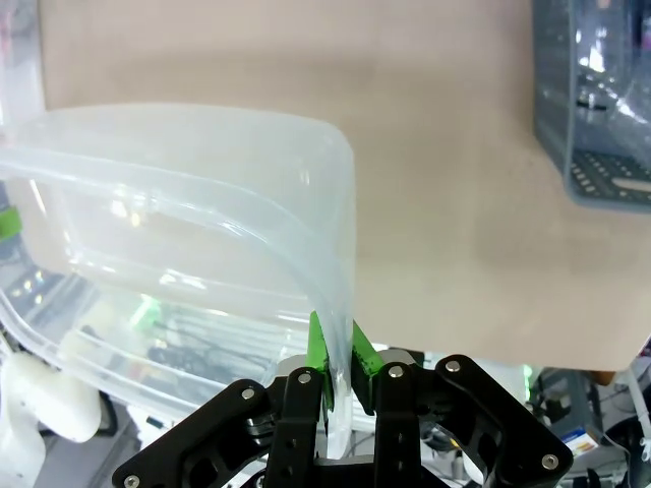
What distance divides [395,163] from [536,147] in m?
0.151

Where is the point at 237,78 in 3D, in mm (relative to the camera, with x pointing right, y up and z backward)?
(-94, 185, -361)

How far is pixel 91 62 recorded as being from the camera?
0.379 meters

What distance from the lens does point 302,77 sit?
346mm

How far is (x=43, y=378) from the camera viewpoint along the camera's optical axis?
1.759 feet

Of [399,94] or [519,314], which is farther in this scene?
[519,314]

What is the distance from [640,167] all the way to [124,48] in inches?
23.76

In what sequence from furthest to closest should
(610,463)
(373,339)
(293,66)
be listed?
(610,463), (373,339), (293,66)

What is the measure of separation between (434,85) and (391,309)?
0.282 metres

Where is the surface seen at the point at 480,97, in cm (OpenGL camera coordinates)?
(15.0, 14.9, -31.6)

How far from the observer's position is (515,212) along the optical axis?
36.8cm

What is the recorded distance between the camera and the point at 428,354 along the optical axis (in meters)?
0.500

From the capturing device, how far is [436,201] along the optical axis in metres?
0.385

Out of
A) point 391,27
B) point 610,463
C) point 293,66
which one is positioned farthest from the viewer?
point 610,463

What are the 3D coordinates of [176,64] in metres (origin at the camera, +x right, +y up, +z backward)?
(-0.170, 0.214, -0.363)

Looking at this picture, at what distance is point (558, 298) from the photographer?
0.407 m

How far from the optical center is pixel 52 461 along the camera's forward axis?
7.924ft

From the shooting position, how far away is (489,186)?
36.1 cm

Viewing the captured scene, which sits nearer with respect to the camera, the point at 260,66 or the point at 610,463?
the point at 260,66

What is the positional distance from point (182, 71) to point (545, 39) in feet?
1.240

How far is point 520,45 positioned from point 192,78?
0.346m

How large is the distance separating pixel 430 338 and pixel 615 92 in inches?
15.25

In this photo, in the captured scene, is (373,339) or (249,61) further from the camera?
(373,339)
